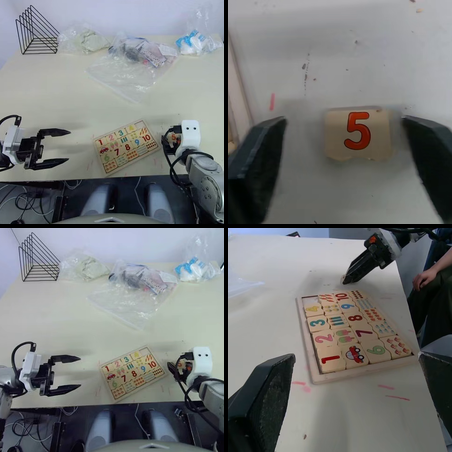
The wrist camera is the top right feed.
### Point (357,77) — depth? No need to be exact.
12 centimeters

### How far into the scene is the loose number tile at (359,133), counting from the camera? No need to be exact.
11 centimeters

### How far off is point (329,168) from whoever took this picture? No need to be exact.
10 centimeters

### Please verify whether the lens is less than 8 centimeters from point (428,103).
no

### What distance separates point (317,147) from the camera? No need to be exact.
10 centimeters

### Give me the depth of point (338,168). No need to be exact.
10 centimeters

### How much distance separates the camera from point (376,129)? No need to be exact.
11 centimeters

